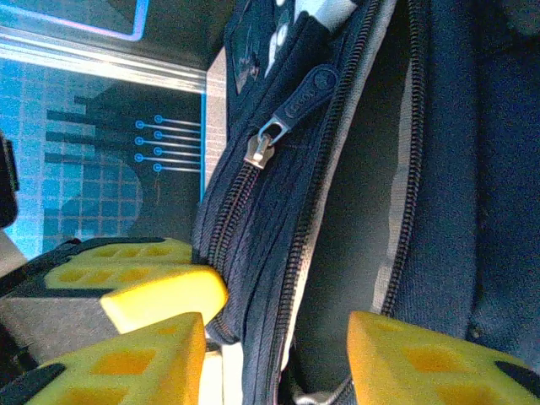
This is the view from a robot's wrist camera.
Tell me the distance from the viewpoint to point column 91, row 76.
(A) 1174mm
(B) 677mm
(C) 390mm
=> (B) 677mm
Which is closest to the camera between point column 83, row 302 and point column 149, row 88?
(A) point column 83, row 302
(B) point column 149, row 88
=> (A) point column 83, row 302
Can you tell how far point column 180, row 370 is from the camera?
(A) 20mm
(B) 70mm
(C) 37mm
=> (B) 70mm
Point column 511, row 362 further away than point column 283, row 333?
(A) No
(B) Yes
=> (A) No
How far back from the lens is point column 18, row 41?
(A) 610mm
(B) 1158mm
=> (A) 610mm
